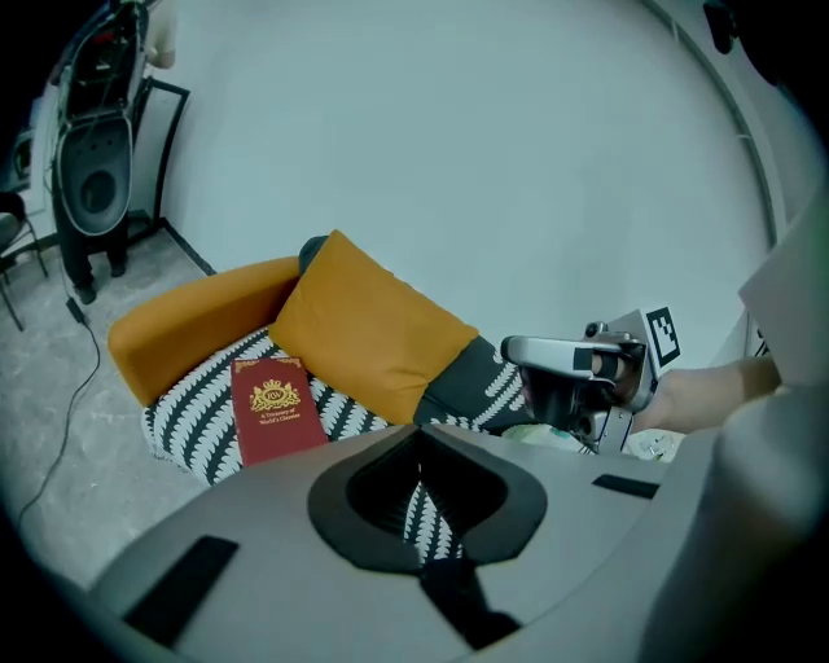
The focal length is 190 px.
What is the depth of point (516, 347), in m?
0.162
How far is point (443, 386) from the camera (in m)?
0.555
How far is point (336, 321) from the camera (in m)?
0.472
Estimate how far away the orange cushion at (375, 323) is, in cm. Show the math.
Actual size ≈ 32.2 cm
Endpoints: (331, 385), (404, 284)
Apparent size = sqrt((404 - 331)^2 + (385 - 284)^2) = 125 px
Depth = focal length * actual size / apparent size = 190 * 32.2 / 125 = 48.9 cm
